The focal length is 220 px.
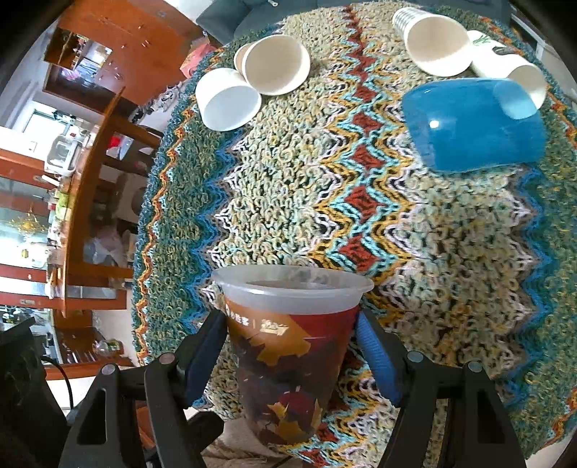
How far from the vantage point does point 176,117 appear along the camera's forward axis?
0.291 m

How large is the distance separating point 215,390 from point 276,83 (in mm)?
325

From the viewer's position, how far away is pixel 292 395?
0.095 m

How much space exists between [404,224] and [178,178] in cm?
26.2

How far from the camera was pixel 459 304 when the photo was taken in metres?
0.114

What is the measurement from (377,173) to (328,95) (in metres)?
0.102

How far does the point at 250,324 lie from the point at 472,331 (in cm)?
14.2

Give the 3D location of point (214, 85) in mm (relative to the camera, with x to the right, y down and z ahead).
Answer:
(-83, -181, 176)

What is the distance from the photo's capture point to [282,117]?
190mm

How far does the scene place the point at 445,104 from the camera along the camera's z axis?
81 mm

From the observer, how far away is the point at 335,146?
166 mm

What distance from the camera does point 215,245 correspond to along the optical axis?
20.6 cm

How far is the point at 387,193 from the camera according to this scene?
14.4cm

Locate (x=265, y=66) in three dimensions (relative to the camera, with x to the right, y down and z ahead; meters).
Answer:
(-0.027, -0.187, 0.161)

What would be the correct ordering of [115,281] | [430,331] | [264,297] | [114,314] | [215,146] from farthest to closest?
1. [114,314]
2. [115,281]
3. [215,146]
4. [430,331]
5. [264,297]

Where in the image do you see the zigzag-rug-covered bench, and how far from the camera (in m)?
[433,252], 0.126 m

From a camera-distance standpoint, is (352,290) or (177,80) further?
(177,80)

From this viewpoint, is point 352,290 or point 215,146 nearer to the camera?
point 352,290

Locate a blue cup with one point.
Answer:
[472, 124]

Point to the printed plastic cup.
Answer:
(292, 346)
